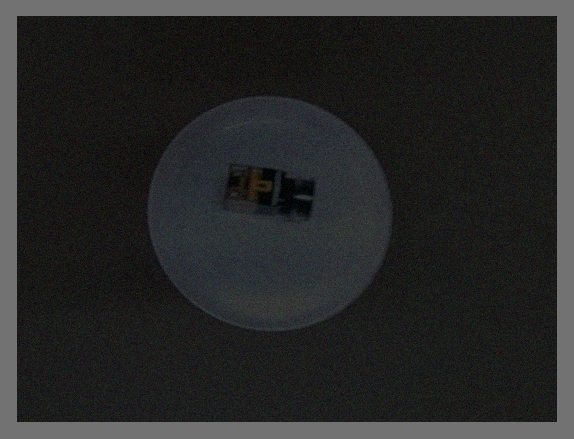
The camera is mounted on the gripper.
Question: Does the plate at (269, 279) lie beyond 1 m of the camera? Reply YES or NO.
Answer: NO.

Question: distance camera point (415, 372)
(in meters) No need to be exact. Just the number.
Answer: 0.45

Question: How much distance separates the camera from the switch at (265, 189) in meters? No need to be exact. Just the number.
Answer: 0.44

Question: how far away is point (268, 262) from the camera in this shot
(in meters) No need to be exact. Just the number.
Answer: 0.46

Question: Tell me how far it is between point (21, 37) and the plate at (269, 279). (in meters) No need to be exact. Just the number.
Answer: 0.30

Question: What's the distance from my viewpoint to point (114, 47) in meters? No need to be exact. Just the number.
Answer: 0.49

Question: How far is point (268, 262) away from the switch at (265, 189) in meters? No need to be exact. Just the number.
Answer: 0.06

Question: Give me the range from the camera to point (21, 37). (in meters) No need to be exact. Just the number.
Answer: 0.48

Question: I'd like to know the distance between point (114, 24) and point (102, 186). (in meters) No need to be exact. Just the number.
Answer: 0.15

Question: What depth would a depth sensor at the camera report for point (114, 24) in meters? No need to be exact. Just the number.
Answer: 0.49

